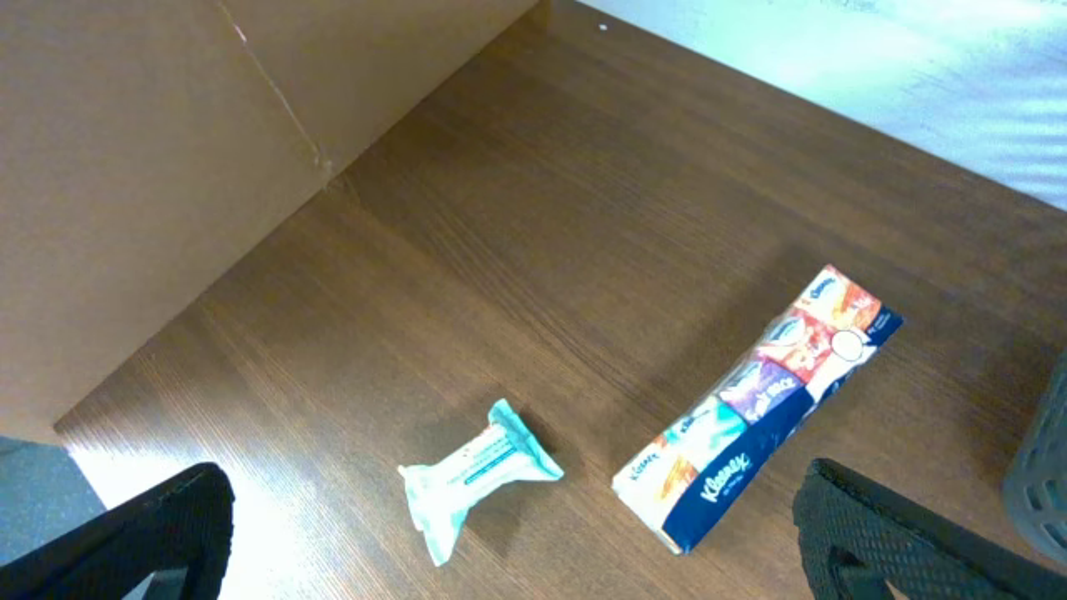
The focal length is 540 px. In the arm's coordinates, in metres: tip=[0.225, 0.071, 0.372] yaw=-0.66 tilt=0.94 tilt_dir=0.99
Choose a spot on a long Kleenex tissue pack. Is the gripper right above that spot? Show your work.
Long Kleenex tissue pack: pixel (687, 475)
Spot straight below the gripper: (580, 560)
Offset right in the picture ≈ 0.083 m
Offset up in the picture ≈ 0.055 m
Picture right, in the arm's axes = (cos(yaw), sin(yaw)) = (cos(-0.66), sin(-0.66)) = (0.790, -0.613)
Picture up, in the arm's axes = (-sin(yaw), cos(yaw)) = (0.613, 0.790)
Move = offset right × picture right + offset up × picture up = 0.083 × (0.790, -0.613) + 0.055 × (0.613, 0.790) = (0.099, -0.007) m
Target = tip + move = (0.225, 0.071) + (0.099, -0.007) = (0.324, 0.064) m
Length of the move = √(0.099² + (-0.007)²) = 0.099 m
Lined up (within 0.02 m)? 0.099 ≥ 0.02, so no
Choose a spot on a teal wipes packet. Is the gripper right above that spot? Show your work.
Teal wipes packet: pixel (502, 457)
Spot straight below the gripper: (580, 560)
Offset right in the picture ≈ -0.060 m
Offset up in the picture ≈ 0.074 m
Picture right, in the arm's axes = (cos(yaw), sin(yaw)) = (cos(-0.66), sin(-0.66)) = (0.790, -0.613)
Picture up, in the arm's axes = (-sin(yaw), cos(yaw)) = (0.613, 0.790)
Move = offset right × picture right + offset up × picture up = -0.060 × (0.790, -0.613) + 0.074 × (0.613, 0.790) = (-0.002, 0.095) m
Target = tip + move = (0.225, 0.071) + (-0.002, 0.095) = (0.223, 0.166) m
Length of the move = √((-0.002)² + 0.095²) = 0.095 m
Lined up (within 0.02 m)? 0.095 ≥ 0.02, so no
